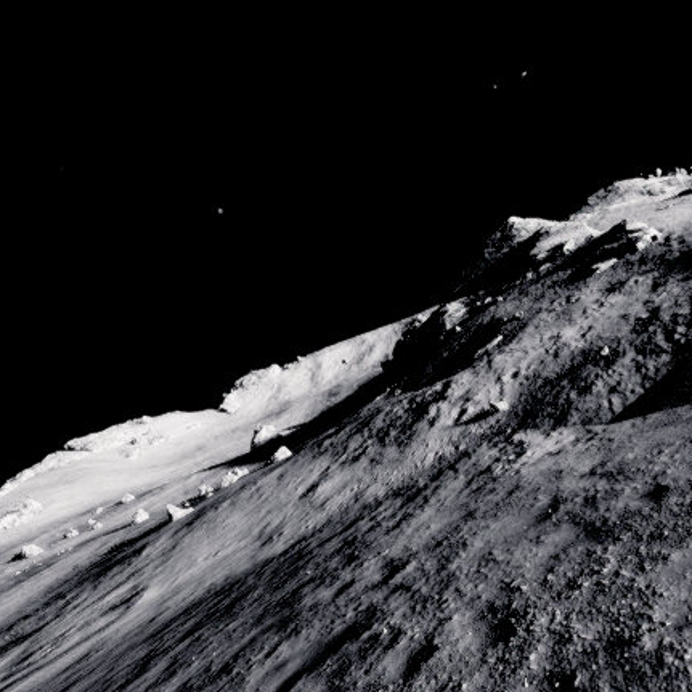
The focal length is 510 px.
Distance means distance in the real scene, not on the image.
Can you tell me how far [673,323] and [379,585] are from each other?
16.3m

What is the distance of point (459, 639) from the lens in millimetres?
5977

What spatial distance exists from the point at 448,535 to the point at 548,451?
18.0 ft

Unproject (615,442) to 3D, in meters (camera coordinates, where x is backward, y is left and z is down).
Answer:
(-11.33, -6.15, 2.20)

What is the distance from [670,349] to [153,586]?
2153cm

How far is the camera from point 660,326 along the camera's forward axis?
1944cm

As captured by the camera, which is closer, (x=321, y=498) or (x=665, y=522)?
(x=665, y=522)

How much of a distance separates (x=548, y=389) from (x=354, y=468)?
9.40 m

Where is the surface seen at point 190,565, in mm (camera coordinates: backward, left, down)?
(-21678, 6258, 8986)

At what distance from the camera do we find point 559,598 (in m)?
5.79

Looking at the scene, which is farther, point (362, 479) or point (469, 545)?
point (362, 479)

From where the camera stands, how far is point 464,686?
5.07 meters

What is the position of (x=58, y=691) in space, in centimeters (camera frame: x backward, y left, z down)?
(-1340, 702, 852)

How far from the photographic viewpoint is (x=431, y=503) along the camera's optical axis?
1359cm

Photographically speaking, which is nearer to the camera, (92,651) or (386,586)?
(386,586)

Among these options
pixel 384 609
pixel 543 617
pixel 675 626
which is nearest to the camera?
pixel 675 626

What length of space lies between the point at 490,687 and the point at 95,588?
26671 mm

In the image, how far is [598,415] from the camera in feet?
50.5

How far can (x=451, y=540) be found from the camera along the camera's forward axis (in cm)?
969

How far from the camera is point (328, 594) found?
10.0 meters

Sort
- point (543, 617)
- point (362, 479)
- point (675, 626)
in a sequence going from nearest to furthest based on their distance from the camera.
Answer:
point (675, 626) → point (543, 617) → point (362, 479)

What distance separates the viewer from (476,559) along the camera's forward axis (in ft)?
26.7

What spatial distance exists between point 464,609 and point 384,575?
313cm
